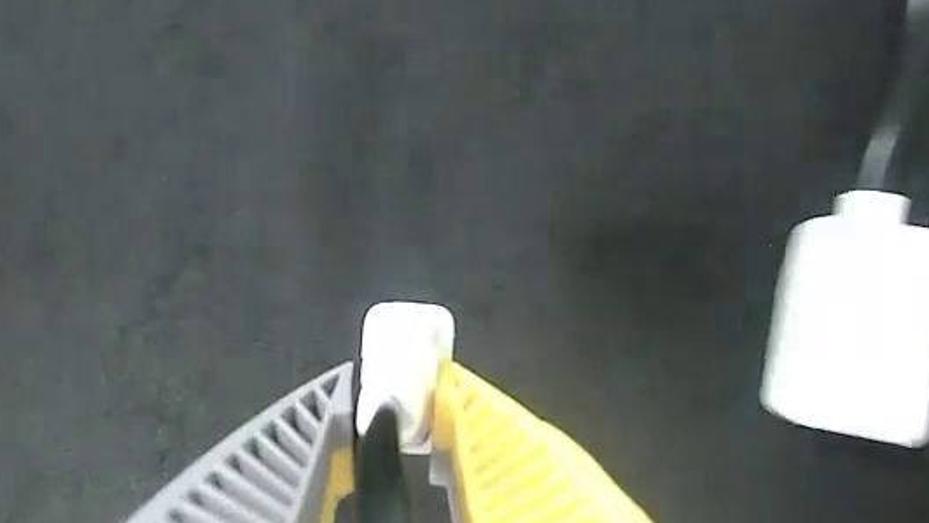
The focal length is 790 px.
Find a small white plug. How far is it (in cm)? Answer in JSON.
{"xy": [403, 343], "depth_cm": 13.0}
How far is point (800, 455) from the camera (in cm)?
19.9
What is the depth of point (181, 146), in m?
0.222
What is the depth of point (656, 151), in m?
0.206
